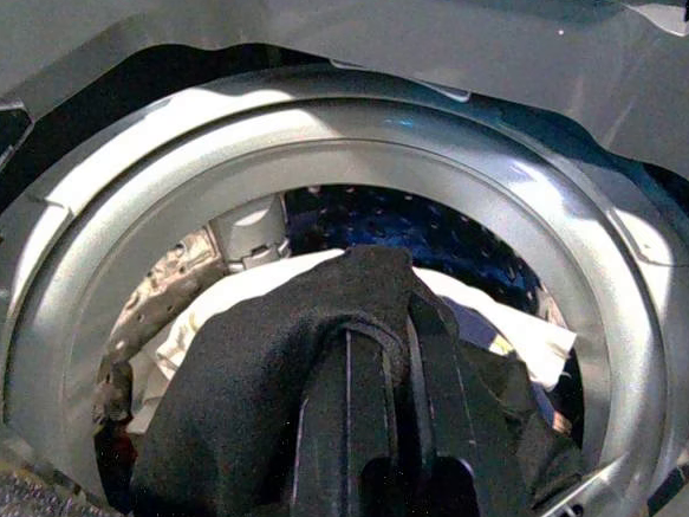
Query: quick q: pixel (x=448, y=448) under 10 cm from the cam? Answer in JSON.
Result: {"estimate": true}
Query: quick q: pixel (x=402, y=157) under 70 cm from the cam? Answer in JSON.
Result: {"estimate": true}
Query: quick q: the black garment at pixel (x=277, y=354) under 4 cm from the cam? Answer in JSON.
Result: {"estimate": false}
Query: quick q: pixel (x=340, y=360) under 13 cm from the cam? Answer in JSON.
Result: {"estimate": true}
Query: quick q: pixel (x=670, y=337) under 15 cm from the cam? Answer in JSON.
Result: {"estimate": false}
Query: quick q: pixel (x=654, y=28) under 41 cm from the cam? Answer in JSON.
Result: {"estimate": true}
